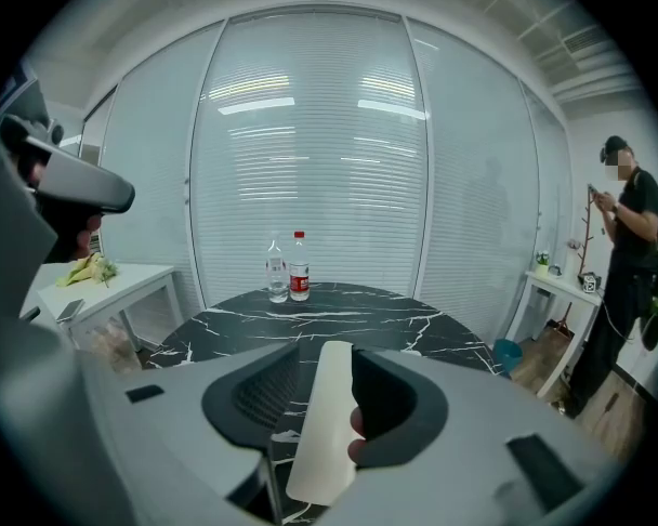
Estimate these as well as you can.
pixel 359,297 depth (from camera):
572 mm
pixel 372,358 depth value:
83 mm
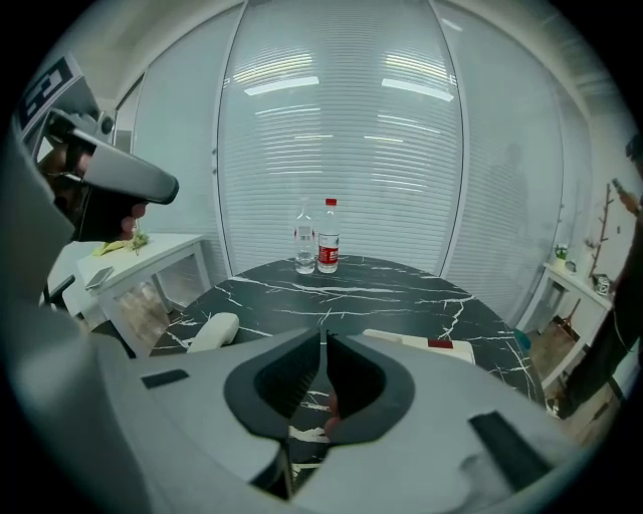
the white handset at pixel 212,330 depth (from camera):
194 mm
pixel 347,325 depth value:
276 mm
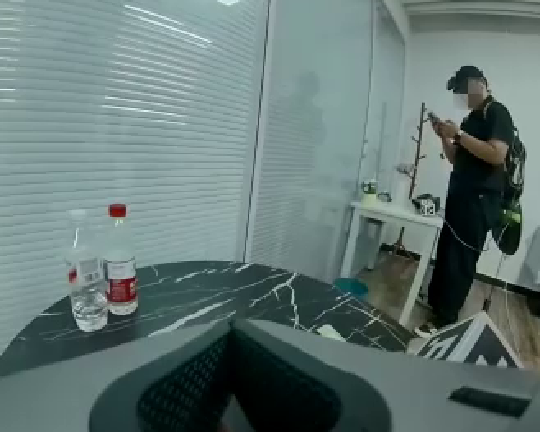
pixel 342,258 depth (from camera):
1839 mm
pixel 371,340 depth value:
488 mm
